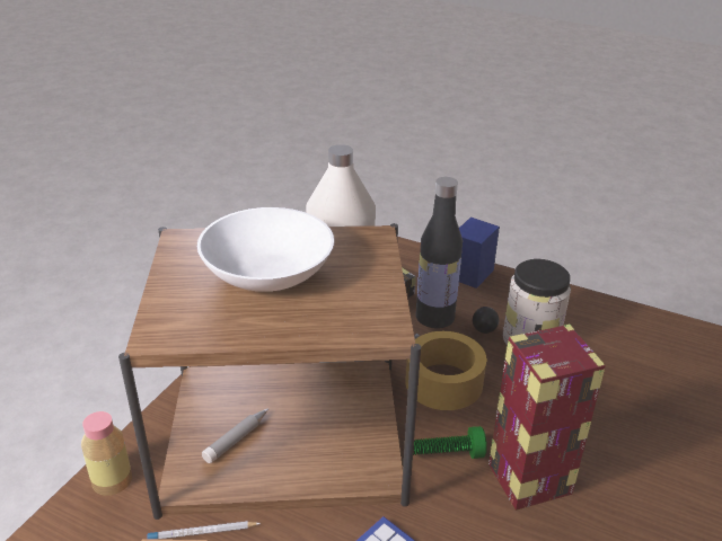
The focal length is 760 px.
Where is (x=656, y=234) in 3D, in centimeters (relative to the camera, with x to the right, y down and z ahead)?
(109.4, -13.2, 277.9)

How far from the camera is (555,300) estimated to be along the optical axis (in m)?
1.023

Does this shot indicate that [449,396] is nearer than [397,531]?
No

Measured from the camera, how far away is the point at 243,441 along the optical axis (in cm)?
92.7

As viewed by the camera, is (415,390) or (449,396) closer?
(415,390)

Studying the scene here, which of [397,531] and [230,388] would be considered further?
[230,388]

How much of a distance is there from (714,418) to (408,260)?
53.3 cm

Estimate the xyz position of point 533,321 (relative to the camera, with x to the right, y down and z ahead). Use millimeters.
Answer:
(238, 71, 1042)

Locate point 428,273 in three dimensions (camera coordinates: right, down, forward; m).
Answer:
(0.096, 0.004, 1.087)

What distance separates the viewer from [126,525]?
0.845 metres

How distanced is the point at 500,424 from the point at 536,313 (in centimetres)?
22.1

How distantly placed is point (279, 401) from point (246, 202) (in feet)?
6.637

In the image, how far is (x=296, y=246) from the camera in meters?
0.868

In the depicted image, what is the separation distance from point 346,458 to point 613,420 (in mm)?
355

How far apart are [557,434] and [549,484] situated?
0.081 m

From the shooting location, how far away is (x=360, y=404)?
3.219 feet

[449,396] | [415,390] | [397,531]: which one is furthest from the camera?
[449,396]

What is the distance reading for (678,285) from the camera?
8.236 ft

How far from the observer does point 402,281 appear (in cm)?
83.1

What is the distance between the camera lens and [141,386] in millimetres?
2088

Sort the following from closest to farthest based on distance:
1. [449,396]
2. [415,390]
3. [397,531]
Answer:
[415,390] < [397,531] < [449,396]

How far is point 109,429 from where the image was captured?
0.843m

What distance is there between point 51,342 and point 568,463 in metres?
1.790
